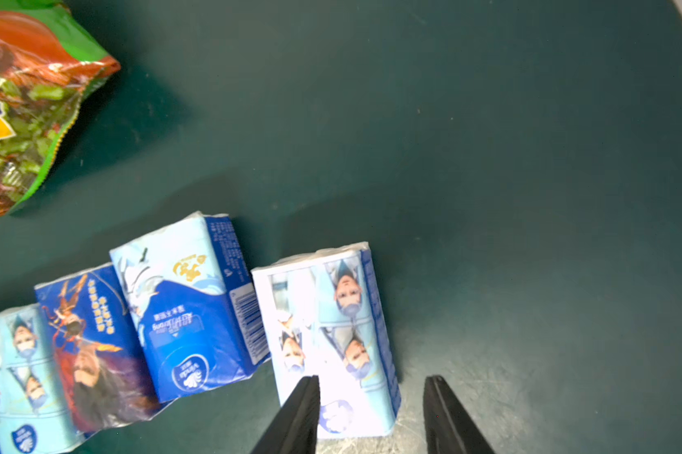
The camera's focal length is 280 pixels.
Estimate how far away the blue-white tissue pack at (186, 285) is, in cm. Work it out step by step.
Actual size ≈ 7.3 cm
Opposite edges: (166, 226), (220, 385)
Size in pixels = √((220 - 166)² + (385 - 226)²) = 168 px
Depth = focal length × actual size / size in pixels = 280 × 7.3 / 168 = 12.2 cm
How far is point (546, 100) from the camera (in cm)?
12.7
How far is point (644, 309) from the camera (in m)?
0.125
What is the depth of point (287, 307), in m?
0.118
